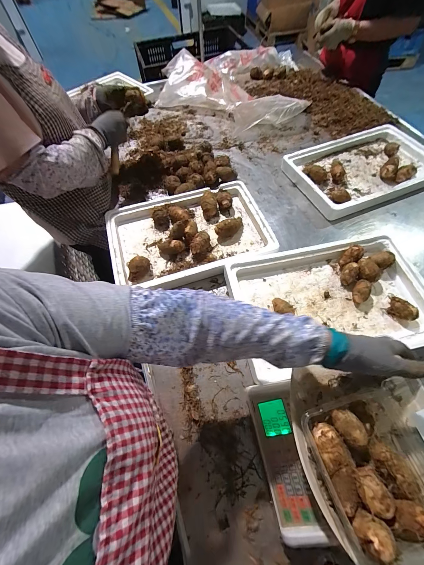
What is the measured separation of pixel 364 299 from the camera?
0.572 metres

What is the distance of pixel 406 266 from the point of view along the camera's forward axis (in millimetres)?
608

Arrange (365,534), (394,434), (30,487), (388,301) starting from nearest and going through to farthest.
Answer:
(30,487) → (365,534) → (394,434) → (388,301)

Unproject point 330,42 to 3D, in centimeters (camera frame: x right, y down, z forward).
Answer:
(54.1, -109.8, 109.6)

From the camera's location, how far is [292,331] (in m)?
0.337

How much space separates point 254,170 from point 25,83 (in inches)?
26.72

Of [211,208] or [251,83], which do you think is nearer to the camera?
[211,208]

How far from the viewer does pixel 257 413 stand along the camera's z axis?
47.0cm

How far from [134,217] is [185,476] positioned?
66.6cm

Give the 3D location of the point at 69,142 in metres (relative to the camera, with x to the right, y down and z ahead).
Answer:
(-0.373, -0.367, 0.627)

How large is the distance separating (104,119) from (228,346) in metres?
0.749

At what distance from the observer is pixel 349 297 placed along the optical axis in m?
0.601

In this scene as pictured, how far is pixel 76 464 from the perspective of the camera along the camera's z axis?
16.8 cm

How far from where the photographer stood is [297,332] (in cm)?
33.7

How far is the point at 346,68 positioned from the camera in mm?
1196

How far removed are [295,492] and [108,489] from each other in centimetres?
36.4

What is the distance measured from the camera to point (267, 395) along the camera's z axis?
0.461 m

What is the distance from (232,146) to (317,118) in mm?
418

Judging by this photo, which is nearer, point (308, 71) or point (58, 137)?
point (58, 137)

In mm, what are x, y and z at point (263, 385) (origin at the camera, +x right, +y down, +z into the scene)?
(100, 200, 466)

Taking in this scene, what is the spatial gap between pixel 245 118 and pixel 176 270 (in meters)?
0.711

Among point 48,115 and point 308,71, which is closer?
point 48,115

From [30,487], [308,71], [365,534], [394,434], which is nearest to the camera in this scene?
[30,487]
